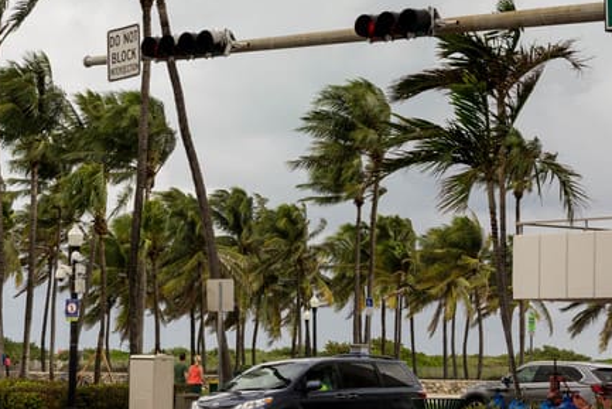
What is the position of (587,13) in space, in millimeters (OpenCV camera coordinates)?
(2776, -1882, 15262)

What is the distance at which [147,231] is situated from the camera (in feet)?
225

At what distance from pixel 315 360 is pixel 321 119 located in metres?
37.8

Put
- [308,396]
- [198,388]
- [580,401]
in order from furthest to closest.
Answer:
[198,388]
[308,396]
[580,401]

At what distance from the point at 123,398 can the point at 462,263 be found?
1794 inches

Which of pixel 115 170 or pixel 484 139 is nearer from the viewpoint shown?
pixel 484 139

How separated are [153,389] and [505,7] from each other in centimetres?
1052

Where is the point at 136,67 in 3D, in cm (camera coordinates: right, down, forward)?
(-212, -171, 1914)

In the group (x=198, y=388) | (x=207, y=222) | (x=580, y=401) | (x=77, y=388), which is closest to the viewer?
(x=580, y=401)

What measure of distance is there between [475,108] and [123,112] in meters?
32.8

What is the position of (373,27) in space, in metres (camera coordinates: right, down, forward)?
(0.75, -1.97, 17.15)

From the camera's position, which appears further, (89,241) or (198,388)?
(89,241)

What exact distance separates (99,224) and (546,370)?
26.1 meters

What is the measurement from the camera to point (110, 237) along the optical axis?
76375 mm

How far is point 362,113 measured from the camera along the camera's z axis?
210 ft

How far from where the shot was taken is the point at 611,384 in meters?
35.5

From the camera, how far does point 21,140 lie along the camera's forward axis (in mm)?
58588

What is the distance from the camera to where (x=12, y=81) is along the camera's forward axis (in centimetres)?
5376

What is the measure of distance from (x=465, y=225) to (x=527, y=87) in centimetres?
5379

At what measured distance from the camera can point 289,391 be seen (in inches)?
1046

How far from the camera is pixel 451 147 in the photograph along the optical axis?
2435 centimetres

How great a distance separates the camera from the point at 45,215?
69163 mm

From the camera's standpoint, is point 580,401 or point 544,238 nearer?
point 580,401
